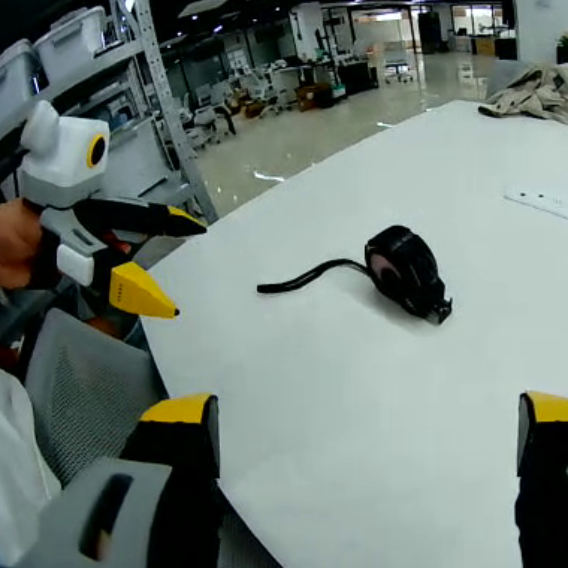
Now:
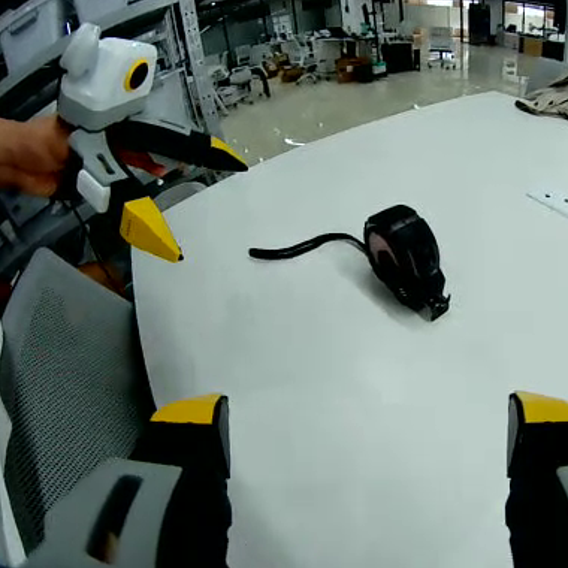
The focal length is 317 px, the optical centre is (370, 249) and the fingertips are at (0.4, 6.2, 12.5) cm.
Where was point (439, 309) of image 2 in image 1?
[444, 313]
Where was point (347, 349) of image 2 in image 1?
[367, 362]
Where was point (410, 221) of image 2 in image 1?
[406, 239]
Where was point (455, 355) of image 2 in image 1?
[462, 354]
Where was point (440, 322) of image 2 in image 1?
[446, 324]
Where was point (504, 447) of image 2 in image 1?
[514, 445]
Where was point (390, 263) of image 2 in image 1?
[394, 279]
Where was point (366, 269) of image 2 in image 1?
[370, 288]
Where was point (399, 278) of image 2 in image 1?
[404, 291]
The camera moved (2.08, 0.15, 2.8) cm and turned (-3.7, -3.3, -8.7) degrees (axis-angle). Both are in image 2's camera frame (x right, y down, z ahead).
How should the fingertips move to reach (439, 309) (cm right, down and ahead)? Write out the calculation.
In image 1: (444, 313)
Lens distortion: too large to triangulate
Estimated depth ≈ 30.1 cm
Right of the camera ≈ 6.7 cm
Down from the camera ≈ 5.9 cm
Offset = (right, down, depth) - fingertips = (6.7, 5.9, 30.1) - (0.4, 6.2, 12.5) = (6.3, -0.3, 17.6) cm
Between the fingers? no
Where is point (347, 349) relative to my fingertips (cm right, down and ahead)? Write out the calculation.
In image 1: (367, 362)
Lens distortion: small
With the camera's turn undone = (367, 362) rotated by (3.7, 3.3, 8.7) degrees = (370, 339)
Parallax in x = 370 - 347 = 23 px
Pixels from centre = 370 - 370 = 0 px
Depth = (focal length * move right - pixels from centre * move ahead) / parallax = (317 * 2.08 - 0 * 2.8) / 23 = (659.36 - 0) / 23 = 659.36 / 23 = 28.7 cm
Right of the camera ≈ -2.2 cm
Down from the camera ≈ 9.3 cm
Offset = (right, down, depth) - fingertips = (-2.2, 9.3, 28.7) - (0.4, 6.2, 12.5) = (-2.6, 3.1, 16.2) cm
Between the fingers? no
